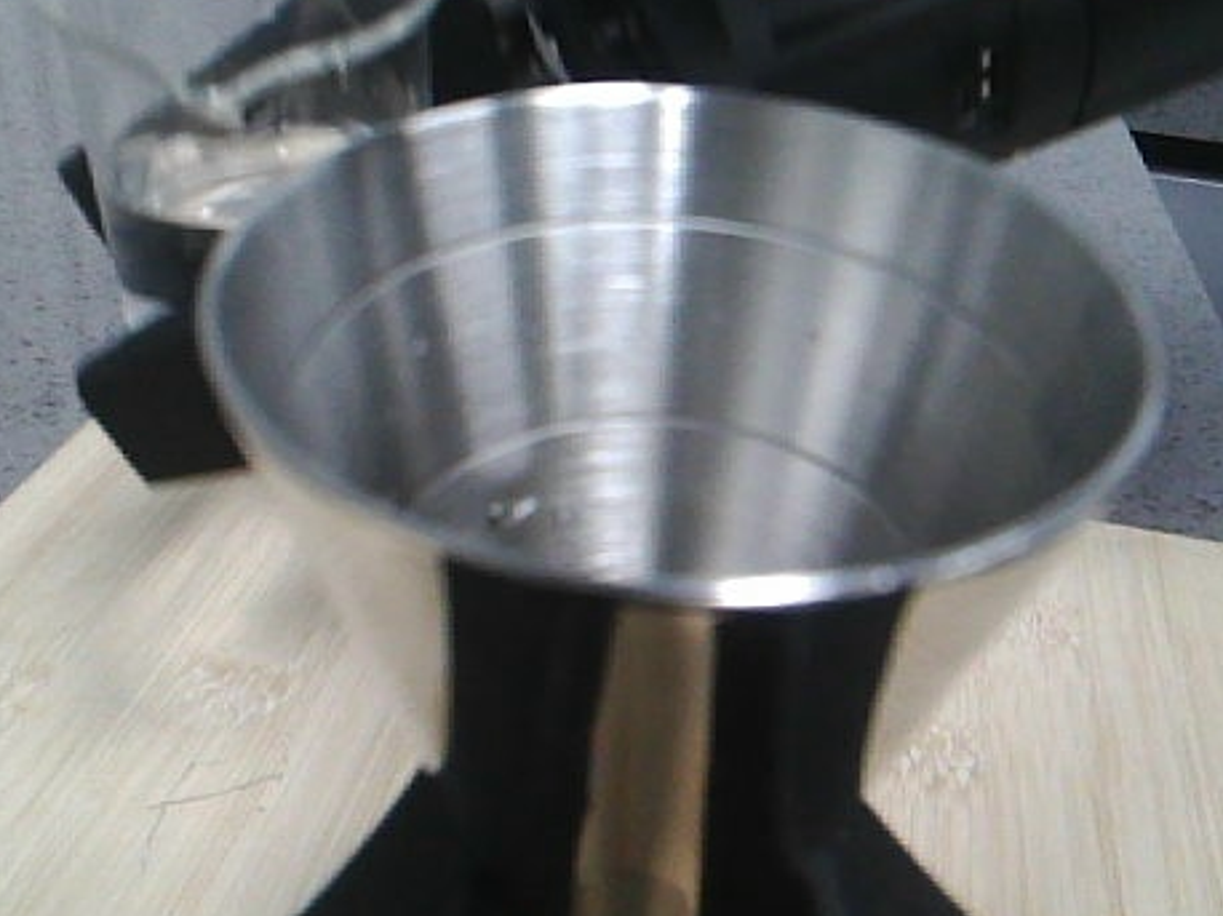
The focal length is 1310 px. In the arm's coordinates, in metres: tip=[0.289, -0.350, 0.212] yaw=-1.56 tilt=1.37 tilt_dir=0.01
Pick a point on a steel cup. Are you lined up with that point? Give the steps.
Steel cup: at (682, 337)
Going straight down, the gripper lands at: (627, 793)
Gap right in the image ~ 0.001 m
Gap up in the image ~ -0.002 m
Image right, in the arm's axes = (cos(yaw), sin(yaw)) = (cos(-1.56), sin(-1.56)) = (0.011, -1.000)
Image up, in the arm's axes = (-sin(yaw), cos(yaw)) = (1.000, 0.011)
Move = gap right * image right + gap up * image up = 0.001 * (0.011, -1.000) + (-0.002) * (1.000, 0.011) = (-0.002, -0.001) m
Target = tip + move = (0.289, -0.350) + (-0.002, -0.001) = (0.287, -0.351) m
Length of the move = sqrt((-0.002)**2 + (-0.001)**2) = 0.002 m
Lined up (within 0.02 m)? 0.002 < 0.02, so yes
